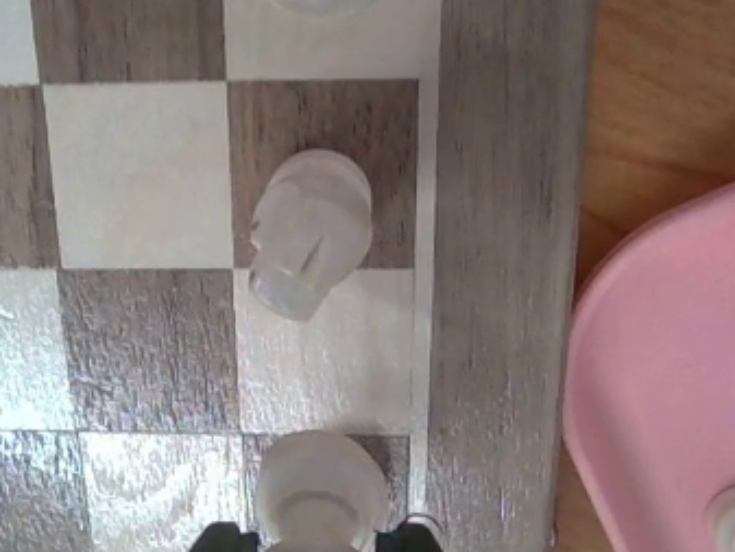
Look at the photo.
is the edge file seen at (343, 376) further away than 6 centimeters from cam Yes
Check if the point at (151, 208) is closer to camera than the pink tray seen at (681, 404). Yes
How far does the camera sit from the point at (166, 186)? Around 13.7 centimeters
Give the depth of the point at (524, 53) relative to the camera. Around 13.1 centimeters
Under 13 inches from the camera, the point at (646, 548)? Yes
